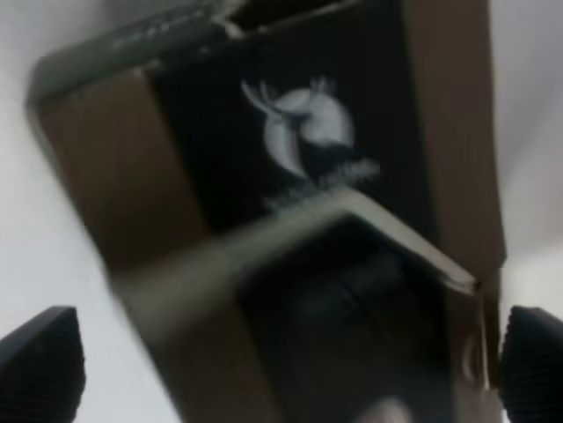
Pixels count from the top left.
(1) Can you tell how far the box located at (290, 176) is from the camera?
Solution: 10.1 cm
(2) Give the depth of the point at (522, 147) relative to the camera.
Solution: 14.3 cm
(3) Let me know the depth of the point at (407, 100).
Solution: 10.6 cm
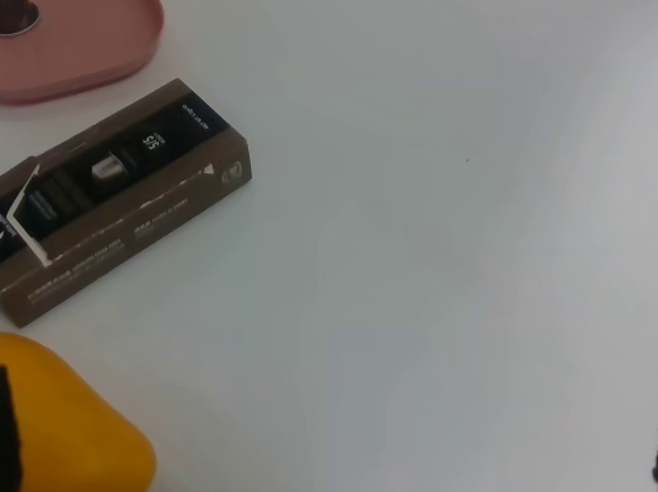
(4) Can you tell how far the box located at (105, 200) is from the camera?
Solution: 40.8 cm
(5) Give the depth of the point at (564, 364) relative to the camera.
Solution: 38.8 cm
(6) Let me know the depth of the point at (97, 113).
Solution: 48.6 cm
